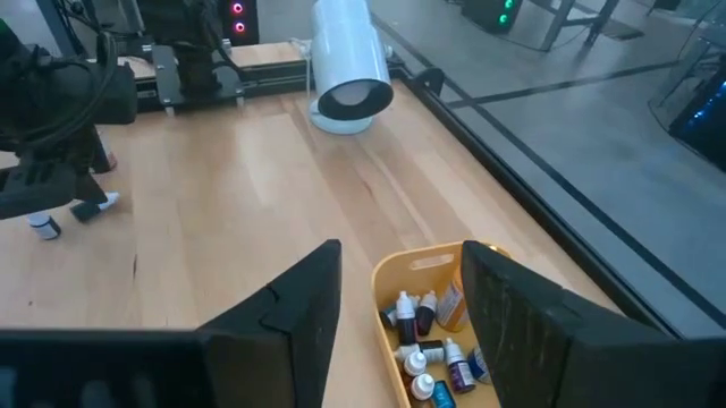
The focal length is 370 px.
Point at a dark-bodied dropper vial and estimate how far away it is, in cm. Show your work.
Pixel: (404, 305)
Endpoints: (403, 291), (407, 343)
Size in the image = √((407 − 403)² + (343 − 291)²) = 52 px
Real size ≈ 4.7 cm
Distance = focal length × real size ÷ size in the image = 370 × 4.7 ÷ 52 = 33.4 cm
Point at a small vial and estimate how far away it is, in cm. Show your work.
Pixel: (427, 307)
Endpoints: (426, 294), (426, 334)
Size in the image = 334 − 294 = 40 px
Real size ≈ 4.1 cm
Distance = focal length × real size ÷ size in the image = 370 × 4.1 ÷ 40 = 37.9 cm
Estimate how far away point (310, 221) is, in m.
0.454
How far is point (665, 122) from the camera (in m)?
2.510
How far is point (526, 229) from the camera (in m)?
0.486
